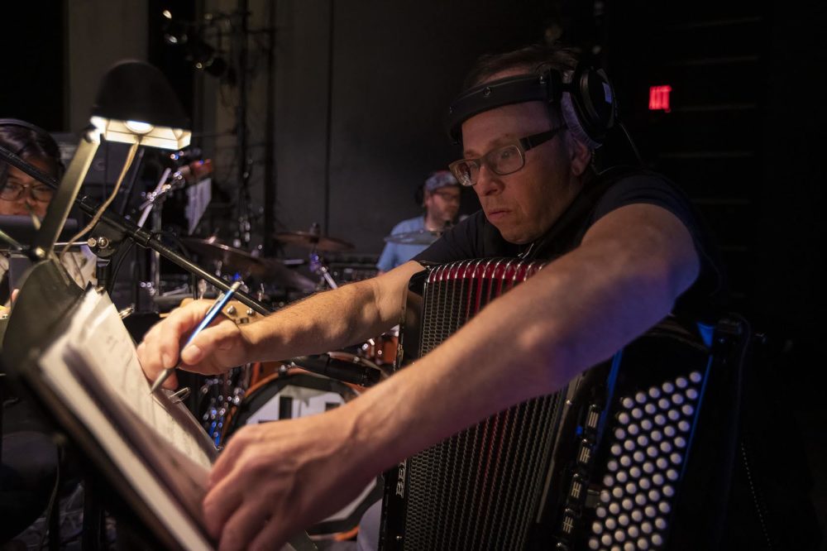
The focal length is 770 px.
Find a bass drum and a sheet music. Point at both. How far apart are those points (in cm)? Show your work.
Bass drum: at (303, 404), depth ≈ 211.2 cm
Sheet music: at (123, 424), depth ≈ 73.8 cm
Gap across the image ≈ 21.4 cm
Depth gap = 211.2 − 73.8 = 137.4 cm
Straight-line distance = √(gap across the image² + depth gap²) = √(21.4² + 137.4²) = 139.1 cm
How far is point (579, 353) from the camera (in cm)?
79.4
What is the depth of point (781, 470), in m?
1.078
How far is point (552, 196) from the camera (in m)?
1.278
